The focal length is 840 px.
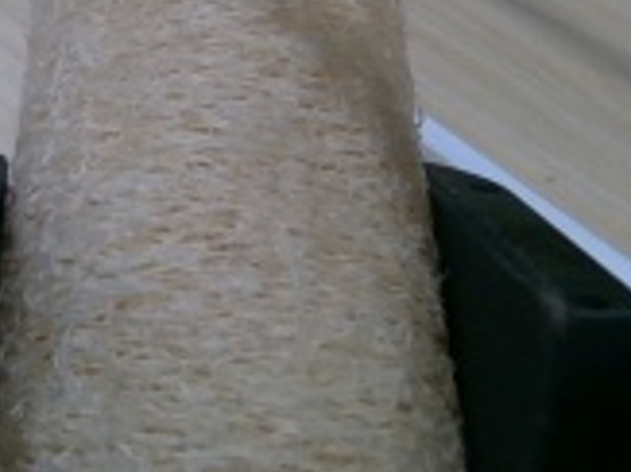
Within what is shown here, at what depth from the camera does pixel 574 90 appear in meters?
0.22

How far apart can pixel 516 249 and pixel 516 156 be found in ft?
0.41

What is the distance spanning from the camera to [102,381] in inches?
2.92

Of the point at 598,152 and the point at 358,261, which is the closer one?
the point at 358,261

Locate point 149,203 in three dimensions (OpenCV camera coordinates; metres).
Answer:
(-0.016, -0.003, 0.081)

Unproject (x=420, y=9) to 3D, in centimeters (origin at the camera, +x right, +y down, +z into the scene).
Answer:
(2.5, -5.7, 21.7)

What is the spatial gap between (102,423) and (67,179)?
25mm

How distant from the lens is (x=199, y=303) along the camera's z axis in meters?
0.08

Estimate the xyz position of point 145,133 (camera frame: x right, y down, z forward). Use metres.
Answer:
(-0.017, -0.010, 0.084)

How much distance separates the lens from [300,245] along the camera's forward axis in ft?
0.27

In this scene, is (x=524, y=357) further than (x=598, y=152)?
No

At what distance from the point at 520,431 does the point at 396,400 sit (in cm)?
1.1

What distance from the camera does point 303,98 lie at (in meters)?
0.09

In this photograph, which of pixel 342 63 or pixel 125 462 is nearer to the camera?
pixel 125 462

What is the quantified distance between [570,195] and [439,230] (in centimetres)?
11.6

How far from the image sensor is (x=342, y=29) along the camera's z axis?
0.10 m

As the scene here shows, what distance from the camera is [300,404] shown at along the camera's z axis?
0.08 m

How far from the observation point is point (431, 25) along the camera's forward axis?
0.708 ft

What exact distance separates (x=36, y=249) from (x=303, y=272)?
26 mm

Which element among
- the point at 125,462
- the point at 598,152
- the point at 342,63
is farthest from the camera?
the point at 598,152

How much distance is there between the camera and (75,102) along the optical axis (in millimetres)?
87

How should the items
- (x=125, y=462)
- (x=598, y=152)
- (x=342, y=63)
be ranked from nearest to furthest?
1. (x=125, y=462)
2. (x=342, y=63)
3. (x=598, y=152)
